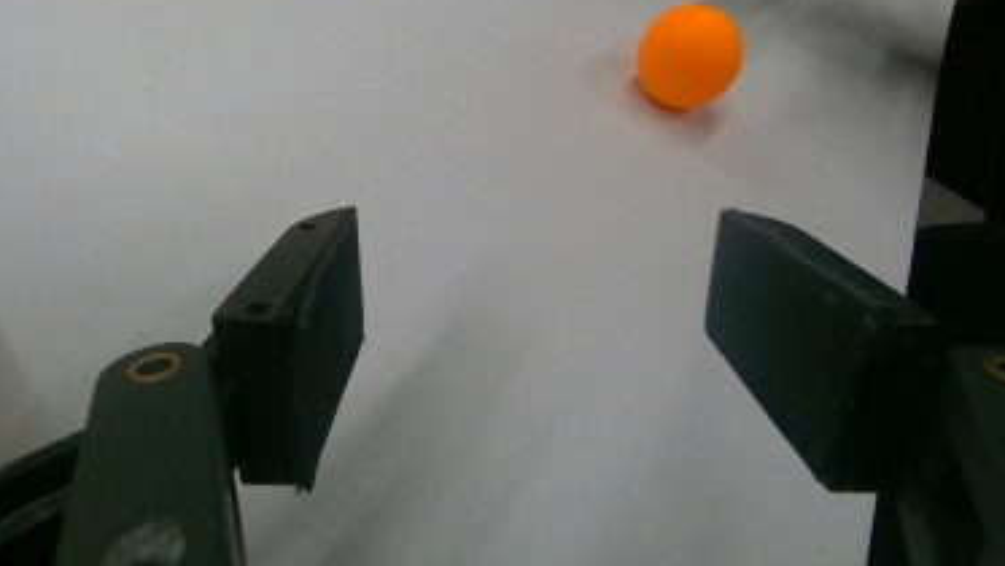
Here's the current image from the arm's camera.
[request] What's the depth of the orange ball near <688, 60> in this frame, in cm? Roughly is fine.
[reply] The estimated depth of the orange ball near <688, 60> from the camera is 22 centimetres.
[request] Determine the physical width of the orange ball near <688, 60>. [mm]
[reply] The orange ball near <688, 60> measures 37 millimetres across.
